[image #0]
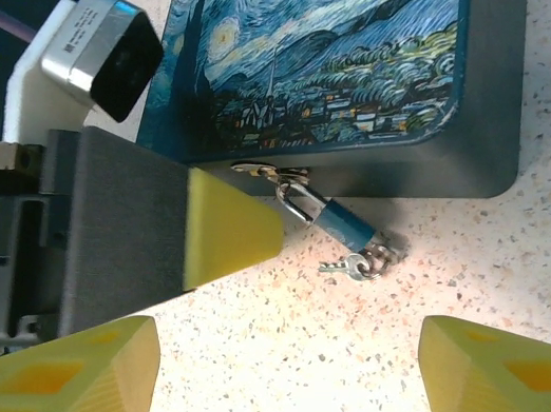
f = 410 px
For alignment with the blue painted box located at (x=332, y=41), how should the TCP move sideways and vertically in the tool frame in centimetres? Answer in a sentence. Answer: You'd go 1.6 cm right and 5.3 cm up.
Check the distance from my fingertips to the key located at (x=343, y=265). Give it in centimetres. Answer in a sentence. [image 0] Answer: The key located at (x=343, y=265) is 11.2 cm away.
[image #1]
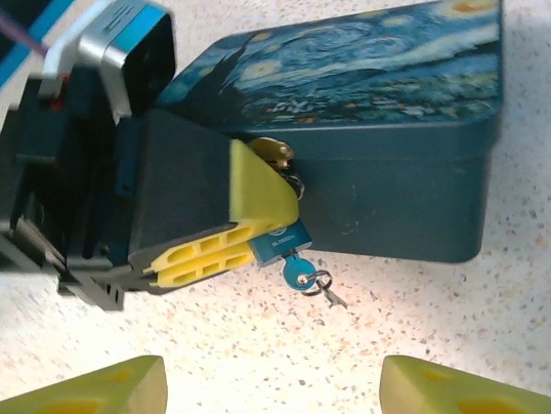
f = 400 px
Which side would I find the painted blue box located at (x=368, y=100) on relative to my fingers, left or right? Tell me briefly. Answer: The painted blue box located at (x=368, y=100)? right.
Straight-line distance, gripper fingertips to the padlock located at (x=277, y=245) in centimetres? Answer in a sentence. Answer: The gap is 7.8 cm.
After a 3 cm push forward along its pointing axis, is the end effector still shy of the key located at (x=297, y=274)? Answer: Yes
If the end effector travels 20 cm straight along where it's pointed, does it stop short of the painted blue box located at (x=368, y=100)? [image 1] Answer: No
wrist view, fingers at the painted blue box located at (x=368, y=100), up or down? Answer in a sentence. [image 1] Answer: The gripper should go up.
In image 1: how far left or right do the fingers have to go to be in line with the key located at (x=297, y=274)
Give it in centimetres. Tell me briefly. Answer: 1.1 cm right or so.
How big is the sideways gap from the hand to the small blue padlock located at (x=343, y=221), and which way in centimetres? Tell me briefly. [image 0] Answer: Should be 2.5 cm right.
